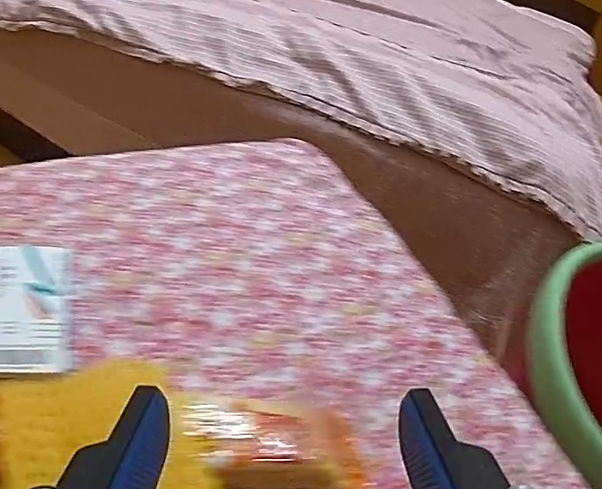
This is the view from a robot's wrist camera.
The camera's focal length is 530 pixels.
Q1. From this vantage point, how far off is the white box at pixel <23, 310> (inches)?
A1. 9.3 inches

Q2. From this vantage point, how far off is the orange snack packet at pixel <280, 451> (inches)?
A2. 8.4 inches

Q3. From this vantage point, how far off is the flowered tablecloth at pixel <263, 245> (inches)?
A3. 13.6 inches

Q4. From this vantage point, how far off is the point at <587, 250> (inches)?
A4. 14.8 inches

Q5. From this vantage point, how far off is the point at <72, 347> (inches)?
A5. 9.9 inches

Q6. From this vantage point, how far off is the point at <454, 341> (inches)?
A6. 12.2 inches

